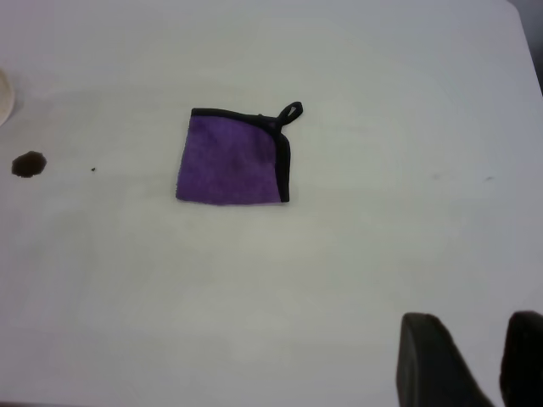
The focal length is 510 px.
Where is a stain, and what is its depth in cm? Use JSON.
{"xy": [28, 164], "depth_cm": 56.2}
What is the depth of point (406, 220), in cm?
53.4
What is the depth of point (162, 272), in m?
0.499
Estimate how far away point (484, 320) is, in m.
0.480
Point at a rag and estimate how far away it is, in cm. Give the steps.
Location: (231, 158)
Endpoints: (182, 153), (290, 153)
Apparent size = 290 - 182 = 108 px
Actual size ~ 11.7 cm
Depth = focal length * actual size / apparent size = 510 * 11.7 / 108 = 55.2 cm
